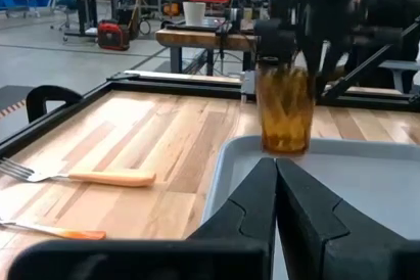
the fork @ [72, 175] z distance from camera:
43.0 cm
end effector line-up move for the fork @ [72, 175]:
left: 24.0 cm, down: 16.4 cm
